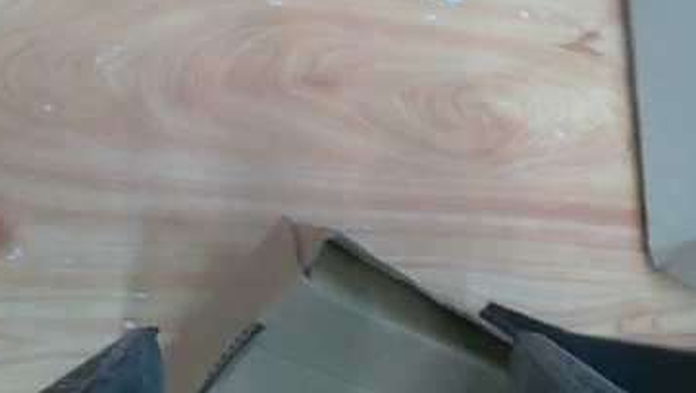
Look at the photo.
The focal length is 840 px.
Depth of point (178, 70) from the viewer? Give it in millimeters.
approximately 283 mm
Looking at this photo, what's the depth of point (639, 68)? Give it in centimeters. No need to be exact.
approximately 39 cm
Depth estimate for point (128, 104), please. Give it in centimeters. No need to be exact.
approximately 27 cm
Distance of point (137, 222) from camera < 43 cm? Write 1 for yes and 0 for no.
1
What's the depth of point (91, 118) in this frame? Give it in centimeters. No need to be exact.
approximately 27 cm
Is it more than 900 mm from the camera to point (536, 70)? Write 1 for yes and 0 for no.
0
